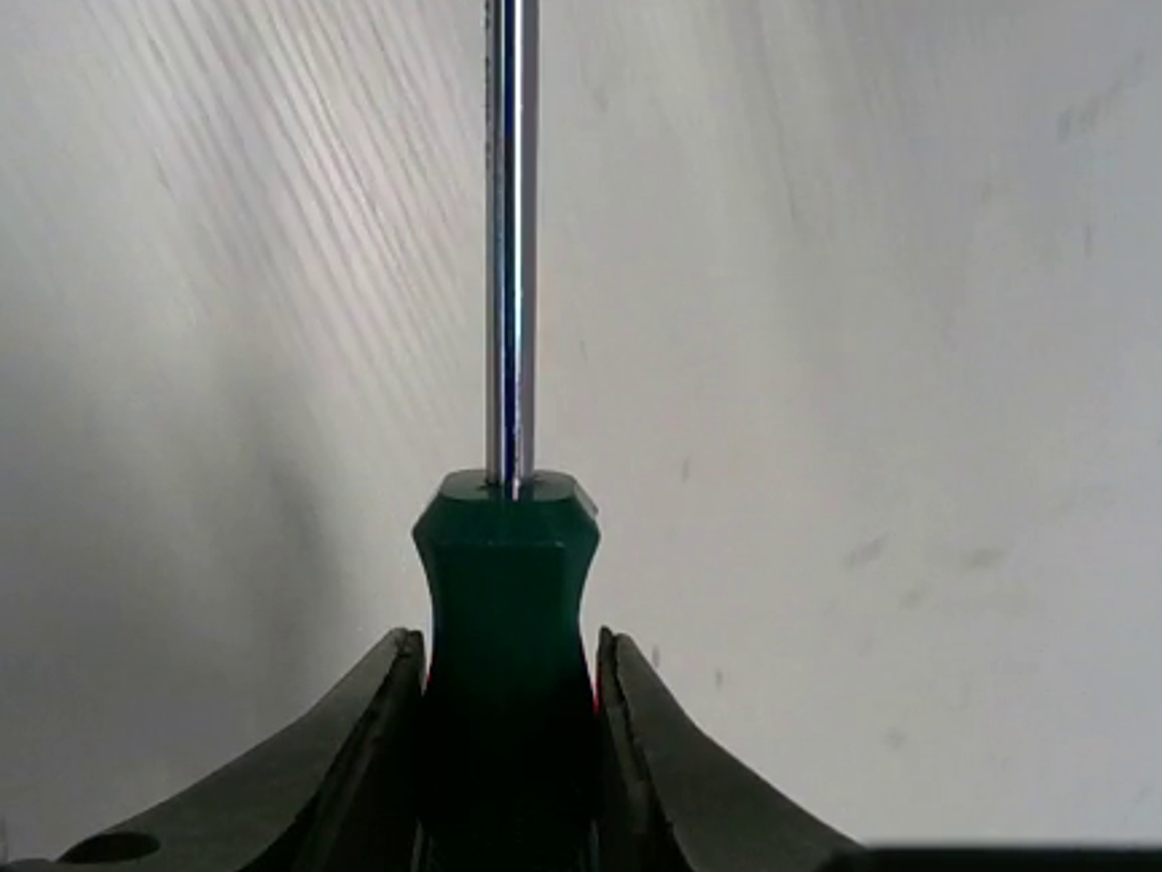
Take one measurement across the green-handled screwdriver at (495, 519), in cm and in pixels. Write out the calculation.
True span: about 2.1 cm
Edges: (420, 521), (594, 517)
Span in pixels = sqrt((594 - 420)^2 + (521 - 517)^2) = 174 px
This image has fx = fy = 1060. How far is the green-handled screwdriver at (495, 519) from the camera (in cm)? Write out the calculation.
Distance = focal length * true span / span in pixels = 1060 * 2.1 / 174 = 12.8 cm
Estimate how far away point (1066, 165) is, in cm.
28.8
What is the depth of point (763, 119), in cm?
25.2
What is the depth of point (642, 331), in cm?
25.5
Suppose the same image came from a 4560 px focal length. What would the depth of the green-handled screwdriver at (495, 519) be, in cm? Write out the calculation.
Distance = focal length * true span / span in pixels = 4560 * 2.1 / 174 = 55.0 cm
